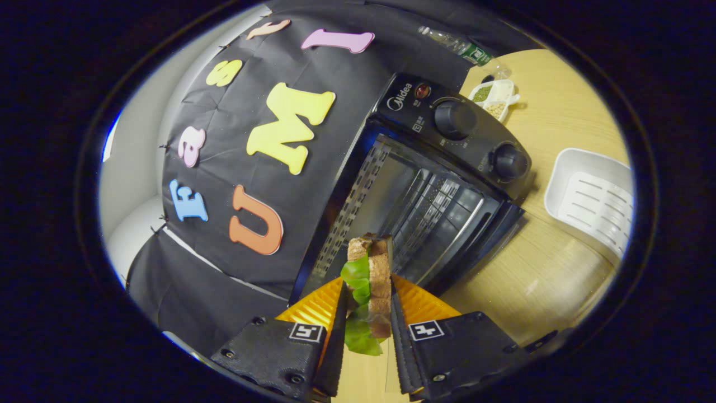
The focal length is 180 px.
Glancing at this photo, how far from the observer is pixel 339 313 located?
8.5 centimetres

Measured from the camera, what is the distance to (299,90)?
487 mm

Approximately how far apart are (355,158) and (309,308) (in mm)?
126

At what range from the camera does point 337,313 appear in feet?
0.276

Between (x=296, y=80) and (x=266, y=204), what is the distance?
1.826 feet

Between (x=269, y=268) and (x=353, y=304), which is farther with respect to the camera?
(x=269, y=268)

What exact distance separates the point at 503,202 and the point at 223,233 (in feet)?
3.318

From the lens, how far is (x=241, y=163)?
587mm

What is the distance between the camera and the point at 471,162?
0.404ft

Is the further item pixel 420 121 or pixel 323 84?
pixel 323 84

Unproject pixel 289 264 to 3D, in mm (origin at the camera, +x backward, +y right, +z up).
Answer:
(-738, -321, -305)

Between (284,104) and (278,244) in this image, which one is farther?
(278,244)

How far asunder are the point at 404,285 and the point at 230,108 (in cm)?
86.3

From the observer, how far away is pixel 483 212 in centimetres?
17.2

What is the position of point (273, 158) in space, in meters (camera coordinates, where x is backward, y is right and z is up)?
(-0.585, -0.317, 0.194)

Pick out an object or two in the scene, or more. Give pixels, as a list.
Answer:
- open oven (447, 168)
- white tray (593, 196)

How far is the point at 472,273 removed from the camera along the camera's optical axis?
0.174m

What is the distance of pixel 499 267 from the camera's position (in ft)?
0.470
